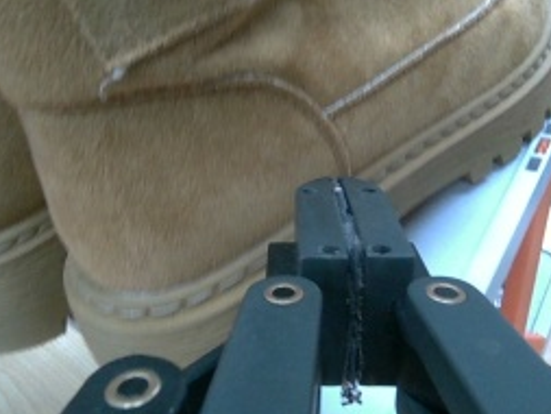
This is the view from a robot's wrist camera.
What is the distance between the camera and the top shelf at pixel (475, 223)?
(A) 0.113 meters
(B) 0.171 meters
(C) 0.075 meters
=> B
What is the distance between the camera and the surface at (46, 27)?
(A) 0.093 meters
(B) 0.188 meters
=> A
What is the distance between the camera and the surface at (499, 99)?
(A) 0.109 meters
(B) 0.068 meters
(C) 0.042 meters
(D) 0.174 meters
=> D
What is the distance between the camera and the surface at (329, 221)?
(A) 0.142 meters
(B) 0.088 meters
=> B
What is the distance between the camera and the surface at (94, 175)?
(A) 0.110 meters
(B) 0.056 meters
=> A
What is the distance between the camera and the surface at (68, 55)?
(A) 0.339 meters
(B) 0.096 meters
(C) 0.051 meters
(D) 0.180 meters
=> B
